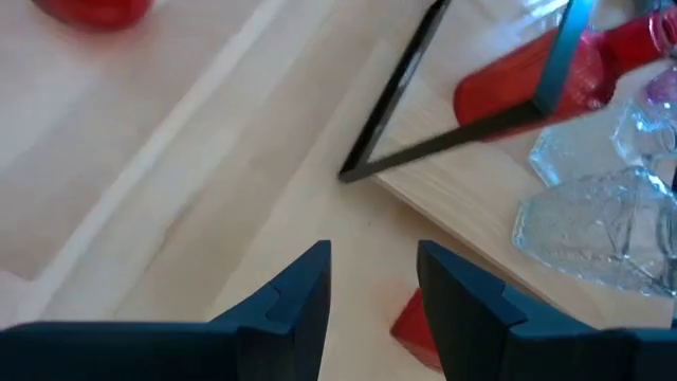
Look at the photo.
Q: If this photo were rotated 180 degrees, which would then sit nearer the top edge, the black frame rail at x=536, y=109 or the red vase at x=615, y=51?
A: the black frame rail
Q: If the camera had to dodge the red vase at x=615, y=51, which way should it dodge, left or right?
A: left
Q: Turn this photo upside down. Is the gripper then to the left or right of the red vase at x=615, y=51?
A: right
